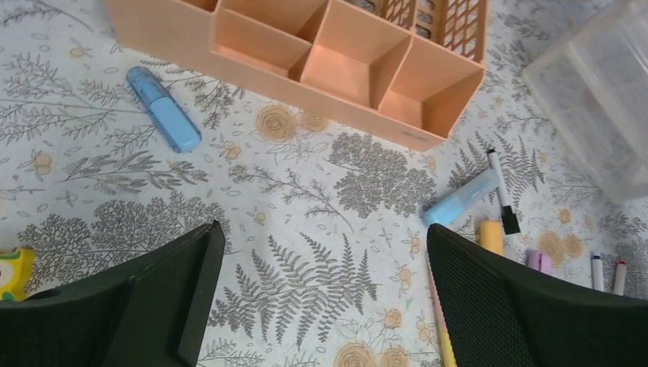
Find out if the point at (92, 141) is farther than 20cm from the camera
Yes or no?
yes
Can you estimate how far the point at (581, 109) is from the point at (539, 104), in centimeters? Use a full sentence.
The distance of the point at (539, 104) from the point at (581, 109) is about 5.0cm.
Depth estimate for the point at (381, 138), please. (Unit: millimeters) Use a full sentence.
In camera coordinates, the point at (381, 138) has a depth of 382mm.
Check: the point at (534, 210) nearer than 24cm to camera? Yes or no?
no
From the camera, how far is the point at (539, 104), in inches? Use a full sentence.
The camera sees the point at (539, 104) at a depth of 19.0in.
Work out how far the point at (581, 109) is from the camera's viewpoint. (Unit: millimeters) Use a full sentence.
The camera sees the point at (581, 109) at a depth of 451mm.
